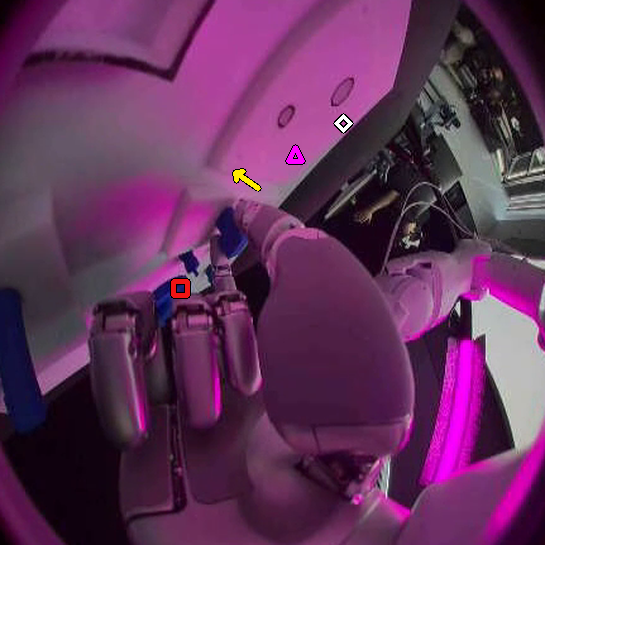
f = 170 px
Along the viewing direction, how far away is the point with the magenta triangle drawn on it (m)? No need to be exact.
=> approx. 0.13 m
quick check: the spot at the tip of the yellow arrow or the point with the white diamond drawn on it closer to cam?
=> the spot at the tip of the yellow arrow
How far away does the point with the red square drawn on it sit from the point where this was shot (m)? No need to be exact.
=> approx. 0.17 m
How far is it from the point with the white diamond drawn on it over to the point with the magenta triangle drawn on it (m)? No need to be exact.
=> approx. 0.06 m
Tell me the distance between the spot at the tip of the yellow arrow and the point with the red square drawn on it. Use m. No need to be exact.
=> approx. 0.12 m
